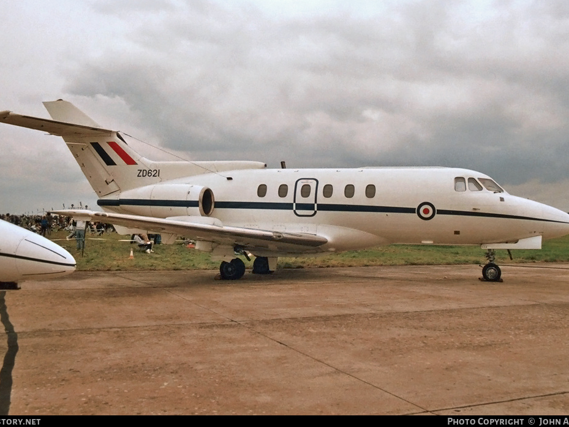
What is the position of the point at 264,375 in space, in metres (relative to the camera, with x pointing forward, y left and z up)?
(5.15, 0.20, -1.59)

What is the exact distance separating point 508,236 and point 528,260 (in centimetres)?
1057

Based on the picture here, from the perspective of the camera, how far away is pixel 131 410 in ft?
13.7

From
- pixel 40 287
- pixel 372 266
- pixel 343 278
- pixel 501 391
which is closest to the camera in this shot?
pixel 501 391

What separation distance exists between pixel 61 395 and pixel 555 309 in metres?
8.14

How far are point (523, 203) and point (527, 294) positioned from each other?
289 centimetres

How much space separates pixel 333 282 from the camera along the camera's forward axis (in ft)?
44.0

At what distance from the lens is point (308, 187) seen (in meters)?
14.7

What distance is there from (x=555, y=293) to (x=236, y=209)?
8.47 metres

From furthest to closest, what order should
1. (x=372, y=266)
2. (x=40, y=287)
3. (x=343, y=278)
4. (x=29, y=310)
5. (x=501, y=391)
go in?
1. (x=372, y=266)
2. (x=343, y=278)
3. (x=40, y=287)
4. (x=29, y=310)
5. (x=501, y=391)

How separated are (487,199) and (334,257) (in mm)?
10608

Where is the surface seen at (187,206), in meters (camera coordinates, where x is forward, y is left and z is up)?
(14.93, 2.77, 0.21)

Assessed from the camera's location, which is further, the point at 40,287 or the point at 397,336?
the point at 40,287

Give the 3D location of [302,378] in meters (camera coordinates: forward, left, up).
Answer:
(5.05, -0.18, -1.59)

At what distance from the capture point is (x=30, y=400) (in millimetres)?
4362

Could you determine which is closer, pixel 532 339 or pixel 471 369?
pixel 471 369

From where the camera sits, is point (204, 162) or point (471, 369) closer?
point (471, 369)

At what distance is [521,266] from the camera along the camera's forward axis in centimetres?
1957

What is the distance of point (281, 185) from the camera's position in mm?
15046

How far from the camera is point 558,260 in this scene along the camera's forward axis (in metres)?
22.7

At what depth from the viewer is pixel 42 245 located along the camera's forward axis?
21.2 ft

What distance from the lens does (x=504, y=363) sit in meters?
5.66

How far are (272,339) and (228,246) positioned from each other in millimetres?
7364
